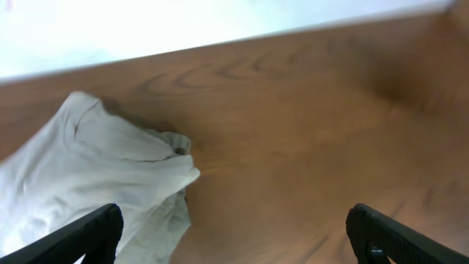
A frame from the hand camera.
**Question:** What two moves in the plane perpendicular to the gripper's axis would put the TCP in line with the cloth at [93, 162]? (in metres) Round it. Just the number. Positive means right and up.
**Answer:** (-0.18, -0.10)

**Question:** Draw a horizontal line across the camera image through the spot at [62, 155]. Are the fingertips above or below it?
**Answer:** below

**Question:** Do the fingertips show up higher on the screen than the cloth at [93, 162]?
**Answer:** no

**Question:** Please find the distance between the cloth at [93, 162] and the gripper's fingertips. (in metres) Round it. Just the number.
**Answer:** 0.28

